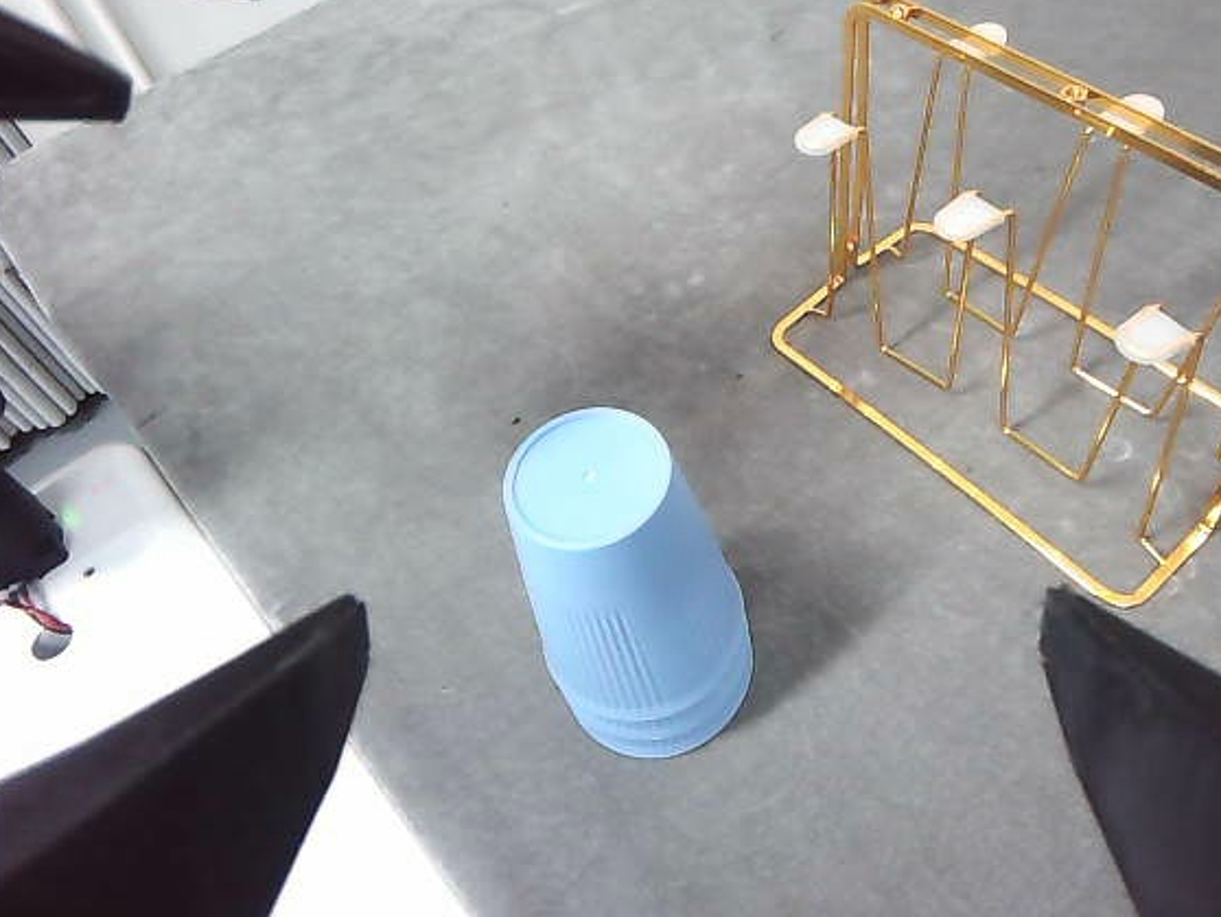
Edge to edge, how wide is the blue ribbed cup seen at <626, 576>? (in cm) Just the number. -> 7.0
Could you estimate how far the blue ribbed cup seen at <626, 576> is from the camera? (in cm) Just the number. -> 32.9
